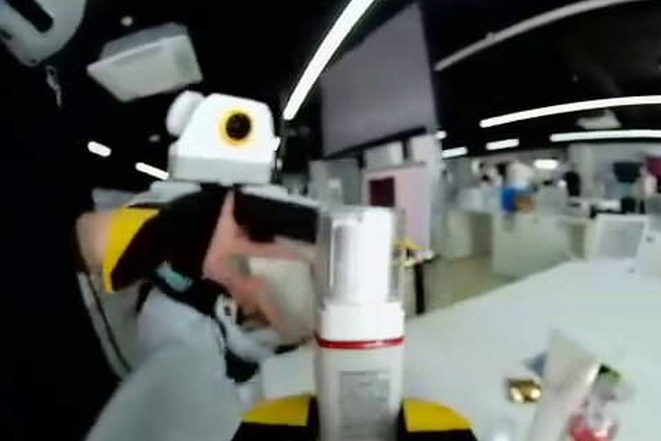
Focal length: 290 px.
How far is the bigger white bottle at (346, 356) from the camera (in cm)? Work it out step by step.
Physical span ≈ 2.7 cm
Edges: (316, 356), (402, 356)
Span in pixels = 402 - 316 = 86 px
Depth = focal length × physical span / span in pixels = 290 × 2.7 / 86 = 9.1 cm
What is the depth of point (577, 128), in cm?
347.9
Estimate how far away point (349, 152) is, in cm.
83.5
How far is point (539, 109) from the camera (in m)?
3.785
